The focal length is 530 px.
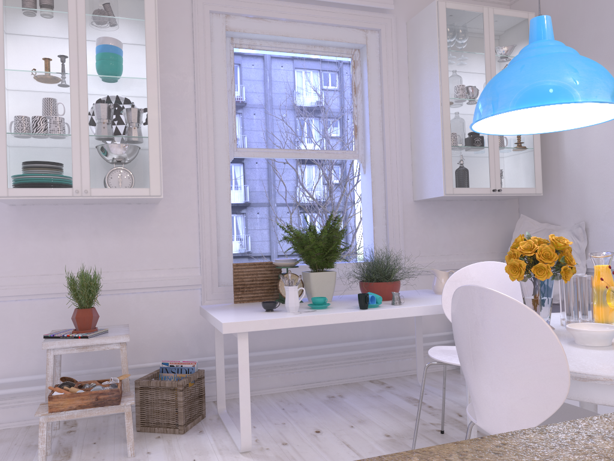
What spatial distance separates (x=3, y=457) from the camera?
2521mm

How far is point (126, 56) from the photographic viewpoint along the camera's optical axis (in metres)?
2.87

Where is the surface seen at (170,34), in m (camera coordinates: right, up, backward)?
(-0.86, 1.23, -3.34)

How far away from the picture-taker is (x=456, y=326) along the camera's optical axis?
1544mm

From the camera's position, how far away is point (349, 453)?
242cm

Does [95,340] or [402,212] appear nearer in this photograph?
[95,340]

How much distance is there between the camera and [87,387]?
2507 millimetres

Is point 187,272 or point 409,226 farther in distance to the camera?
point 409,226

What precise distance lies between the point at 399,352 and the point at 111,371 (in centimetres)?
193

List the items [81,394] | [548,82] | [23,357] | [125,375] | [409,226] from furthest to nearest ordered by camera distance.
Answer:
[409,226]
[23,357]
[125,375]
[81,394]
[548,82]

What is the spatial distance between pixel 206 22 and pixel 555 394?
9.95 feet

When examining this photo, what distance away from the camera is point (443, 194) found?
3.52 m

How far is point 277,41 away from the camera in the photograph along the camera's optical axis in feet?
12.2

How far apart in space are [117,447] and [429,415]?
63.6 inches

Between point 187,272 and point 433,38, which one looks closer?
point 187,272

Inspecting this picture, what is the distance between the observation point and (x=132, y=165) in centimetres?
286

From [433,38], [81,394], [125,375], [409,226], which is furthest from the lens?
[409,226]

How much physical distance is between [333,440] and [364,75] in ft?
8.26

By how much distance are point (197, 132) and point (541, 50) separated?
209 cm

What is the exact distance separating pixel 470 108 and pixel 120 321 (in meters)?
2.65

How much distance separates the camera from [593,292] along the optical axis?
1973 mm

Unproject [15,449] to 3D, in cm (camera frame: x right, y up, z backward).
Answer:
(-143, -107, -261)

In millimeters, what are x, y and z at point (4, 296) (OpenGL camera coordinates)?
(-1697, -372, -2982)
